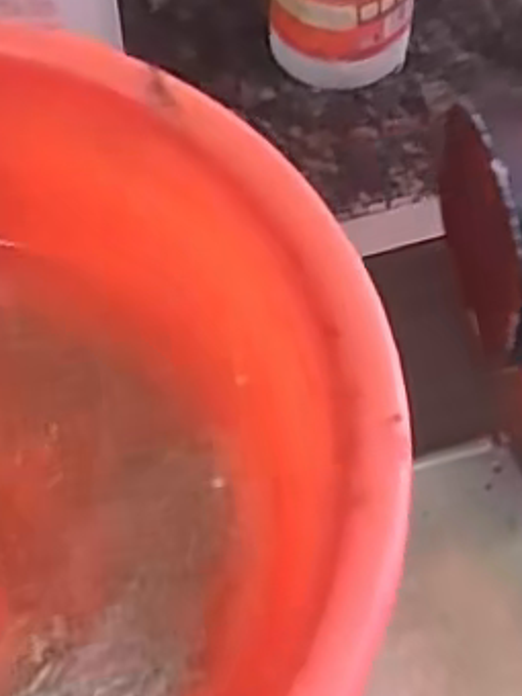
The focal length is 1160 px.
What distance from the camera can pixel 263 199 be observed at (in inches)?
15.95

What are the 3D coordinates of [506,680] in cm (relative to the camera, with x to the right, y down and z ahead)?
(12.8, 17.0, 62.6)

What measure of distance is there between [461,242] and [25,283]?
0.640 ft

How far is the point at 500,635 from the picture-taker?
25.08 inches

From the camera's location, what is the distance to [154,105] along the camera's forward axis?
16.54 inches

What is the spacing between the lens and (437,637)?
637 mm

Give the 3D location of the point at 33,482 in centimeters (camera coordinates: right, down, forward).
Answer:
(-8.1, 4.7, 42.8)

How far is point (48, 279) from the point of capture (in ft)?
1.58

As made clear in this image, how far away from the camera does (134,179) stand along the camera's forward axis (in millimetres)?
444

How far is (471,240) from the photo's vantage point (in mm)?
524

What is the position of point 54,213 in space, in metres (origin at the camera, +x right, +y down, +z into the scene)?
(-0.084, -0.055, 0.472)

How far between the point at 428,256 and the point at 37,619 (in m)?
0.24

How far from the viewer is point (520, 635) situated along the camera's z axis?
636 mm

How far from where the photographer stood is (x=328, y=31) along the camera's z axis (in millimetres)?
547
